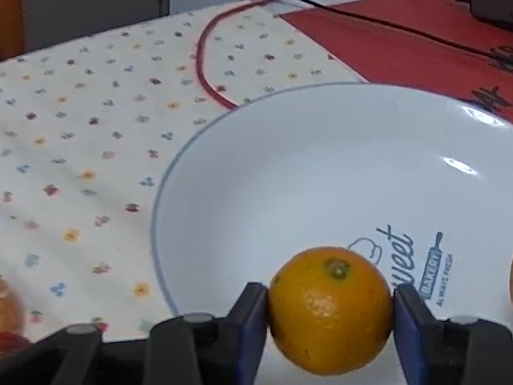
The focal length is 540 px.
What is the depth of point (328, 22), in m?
0.456
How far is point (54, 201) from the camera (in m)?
0.247
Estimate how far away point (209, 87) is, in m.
0.348
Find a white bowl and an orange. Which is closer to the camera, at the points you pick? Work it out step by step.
White bowl: pixel (417, 180), depth ≈ 28.2 cm
Orange: pixel (329, 300), depth ≈ 13.7 cm
Depths: 13.7 < 28.2
Closer: orange
